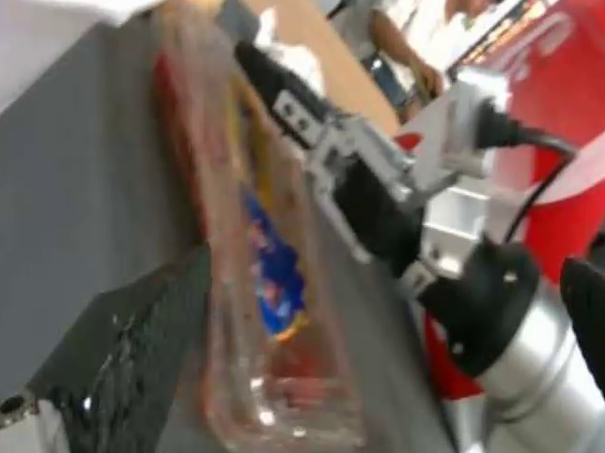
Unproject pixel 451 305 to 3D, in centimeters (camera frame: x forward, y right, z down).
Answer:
(24.0, 8.2, 3.2)

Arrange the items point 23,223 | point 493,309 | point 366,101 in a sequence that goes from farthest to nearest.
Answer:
point 366,101
point 493,309
point 23,223

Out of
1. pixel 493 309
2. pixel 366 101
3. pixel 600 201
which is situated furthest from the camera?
pixel 366 101

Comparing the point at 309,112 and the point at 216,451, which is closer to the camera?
the point at 216,451

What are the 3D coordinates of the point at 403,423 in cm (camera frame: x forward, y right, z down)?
(36.4, 8.4, 12.2)

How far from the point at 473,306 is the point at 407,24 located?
2.131 meters

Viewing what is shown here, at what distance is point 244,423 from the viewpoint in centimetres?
19.6

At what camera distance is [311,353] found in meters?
0.250

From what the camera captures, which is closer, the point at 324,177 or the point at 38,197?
the point at 38,197

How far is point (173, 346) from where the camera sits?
0.108 metres

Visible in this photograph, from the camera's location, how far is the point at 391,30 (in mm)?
2036

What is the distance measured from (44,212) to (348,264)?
0.263 meters

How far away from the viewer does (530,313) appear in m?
0.225

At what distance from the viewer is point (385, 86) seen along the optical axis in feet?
6.790

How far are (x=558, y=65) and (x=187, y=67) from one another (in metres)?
0.301

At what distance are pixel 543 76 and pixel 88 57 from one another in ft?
1.130

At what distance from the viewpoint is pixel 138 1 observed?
131 millimetres

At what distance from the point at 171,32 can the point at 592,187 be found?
0.324 m

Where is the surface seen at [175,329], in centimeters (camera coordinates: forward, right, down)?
(10.8, -2.9, 1.8)

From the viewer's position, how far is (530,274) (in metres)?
0.230

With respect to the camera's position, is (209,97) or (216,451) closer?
(216,451)

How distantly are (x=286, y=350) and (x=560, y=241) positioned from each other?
26.2 cm

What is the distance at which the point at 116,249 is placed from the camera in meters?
0.213
